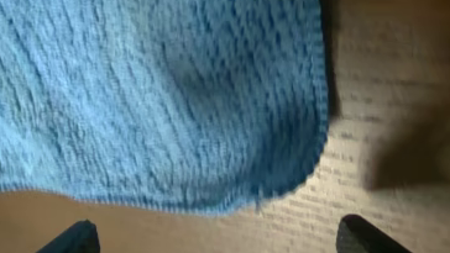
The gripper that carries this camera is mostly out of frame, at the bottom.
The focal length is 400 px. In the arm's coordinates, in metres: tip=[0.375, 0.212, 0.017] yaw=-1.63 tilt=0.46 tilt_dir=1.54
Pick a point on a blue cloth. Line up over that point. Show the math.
Blue cloth: at (72, 47)
Where the gripper would land: (239, 205)
Offset right in the image ≈ -0.057 m
Offset up in the image ≈ 0.036 m
Image right, in the arm's axes = (cos(yaw), sin(yaw)) = (cos(-1.63), sin(-1.63)) = (-0.059, -0.998)
Image up, in the arm's axes = (-sin(yaw), cos(yaw)) = (0.998, -0.059)
Move = offset right · image right + offset up · image up = -0.057 · (-0.059, -0.998) + 0.036 · (0.998, -0.059) = (0.039, 0.055) m
New position = tip + move = (0.375, 0.212) + (0.039, 0.055) = (0.414, 0.267) m
Distance to move = √(0.039² + 0.055²) = 0.067 m
Lined up already (within 0.02 m)? 0.067 ≥ 0.02, so no
